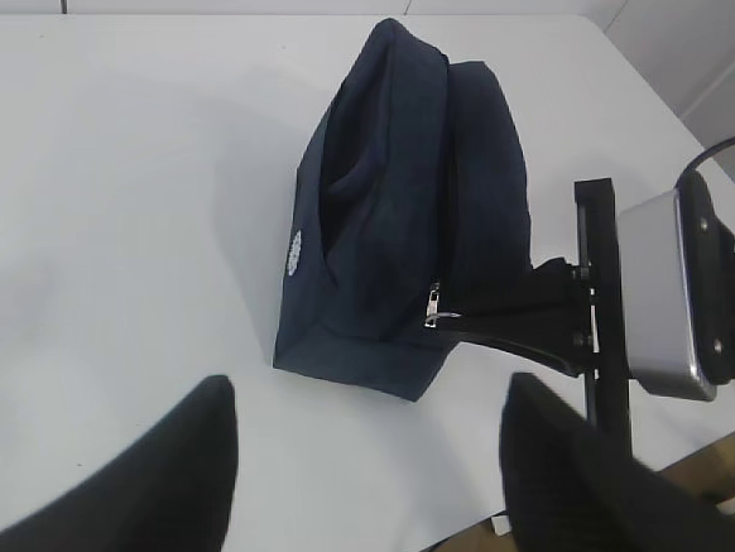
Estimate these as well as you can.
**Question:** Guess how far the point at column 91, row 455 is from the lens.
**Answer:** 39.8 cm

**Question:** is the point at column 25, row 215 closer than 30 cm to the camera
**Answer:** No

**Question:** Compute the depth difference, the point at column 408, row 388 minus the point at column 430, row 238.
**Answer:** 11.6 cm

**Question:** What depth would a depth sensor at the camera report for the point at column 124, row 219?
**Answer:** 49.4 cm

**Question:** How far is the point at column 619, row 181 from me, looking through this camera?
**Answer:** 73.9 cm

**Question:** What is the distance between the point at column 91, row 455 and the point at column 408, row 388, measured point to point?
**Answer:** 21.7 cm

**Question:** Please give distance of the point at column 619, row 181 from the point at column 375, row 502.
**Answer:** 49.5 cm

